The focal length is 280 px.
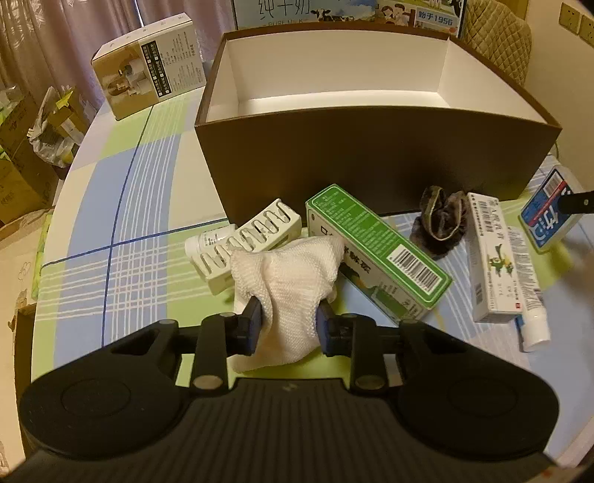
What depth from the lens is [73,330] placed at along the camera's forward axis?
0.205m

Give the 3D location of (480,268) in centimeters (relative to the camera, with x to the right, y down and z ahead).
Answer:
(16.1, 2.6, 19.5)

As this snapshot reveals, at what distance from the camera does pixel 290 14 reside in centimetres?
36.8

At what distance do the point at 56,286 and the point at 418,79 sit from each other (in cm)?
59.1

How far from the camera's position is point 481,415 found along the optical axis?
0.041 meters

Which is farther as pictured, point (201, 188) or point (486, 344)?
point (201, 188)

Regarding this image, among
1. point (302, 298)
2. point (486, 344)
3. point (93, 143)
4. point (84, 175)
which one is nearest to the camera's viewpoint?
point (302, 298)

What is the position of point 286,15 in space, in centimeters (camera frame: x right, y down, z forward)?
(-0.8, -38.4, 36.8)

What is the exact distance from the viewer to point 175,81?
1.317 ft

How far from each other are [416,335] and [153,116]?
0.475 meters

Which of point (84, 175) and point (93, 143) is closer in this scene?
point (84, 175)

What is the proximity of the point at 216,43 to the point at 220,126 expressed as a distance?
1.327 metres

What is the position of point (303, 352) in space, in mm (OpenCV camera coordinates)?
(7, 68, 154)

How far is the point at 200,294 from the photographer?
225mm

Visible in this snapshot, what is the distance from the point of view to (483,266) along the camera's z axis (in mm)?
192

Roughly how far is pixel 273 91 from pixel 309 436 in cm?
42.2

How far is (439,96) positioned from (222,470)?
1.702 ft

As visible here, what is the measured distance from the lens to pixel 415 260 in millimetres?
169

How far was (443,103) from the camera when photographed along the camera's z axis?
370mm

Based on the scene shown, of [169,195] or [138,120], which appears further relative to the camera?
[138,120]

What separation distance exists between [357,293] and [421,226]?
8.1 cm

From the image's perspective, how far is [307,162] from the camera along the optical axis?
0.192 metres

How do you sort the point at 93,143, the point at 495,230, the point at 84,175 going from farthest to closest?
the point at 93,143
the point at 84,175
the point at 495,230
